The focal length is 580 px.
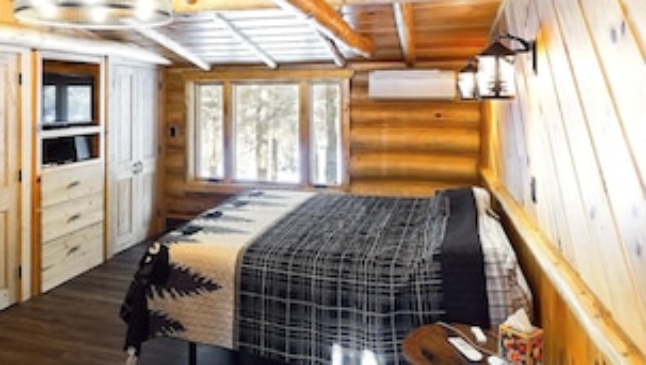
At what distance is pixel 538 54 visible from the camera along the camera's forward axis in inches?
113

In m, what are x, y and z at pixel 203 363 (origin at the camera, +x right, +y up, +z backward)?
(-0.73, -1.09, -3.40)

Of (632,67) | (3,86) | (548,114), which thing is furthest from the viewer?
(3,86)

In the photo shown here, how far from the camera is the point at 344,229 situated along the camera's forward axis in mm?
3731

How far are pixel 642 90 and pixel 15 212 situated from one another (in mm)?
4192

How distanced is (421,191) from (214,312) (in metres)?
3.37

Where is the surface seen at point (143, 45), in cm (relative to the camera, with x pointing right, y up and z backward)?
(-180, 136, -560)

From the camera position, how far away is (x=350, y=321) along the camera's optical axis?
291cm

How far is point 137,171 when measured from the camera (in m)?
6.04

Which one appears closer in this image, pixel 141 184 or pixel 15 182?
pixel 15 182

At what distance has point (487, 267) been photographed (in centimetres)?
288

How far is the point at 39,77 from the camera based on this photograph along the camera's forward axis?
4355 mm

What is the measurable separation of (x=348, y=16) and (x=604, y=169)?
10.4 feet

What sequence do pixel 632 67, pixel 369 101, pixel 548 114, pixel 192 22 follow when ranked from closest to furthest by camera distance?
pixel 632 67 < pixel 548 114 < pixel 192 22 < pixel 369 101

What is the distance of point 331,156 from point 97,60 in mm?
2576

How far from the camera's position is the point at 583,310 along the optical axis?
5.99 ft

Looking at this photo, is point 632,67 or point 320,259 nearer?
point 632,67

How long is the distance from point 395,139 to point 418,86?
65cm

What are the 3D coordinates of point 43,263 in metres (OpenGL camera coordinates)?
(-2.32, -0.67, -4.52)

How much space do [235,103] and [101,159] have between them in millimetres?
1739

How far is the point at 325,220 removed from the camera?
3969 millimetres

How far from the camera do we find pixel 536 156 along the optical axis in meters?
3.05

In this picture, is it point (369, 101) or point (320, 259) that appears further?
point (369, 101)
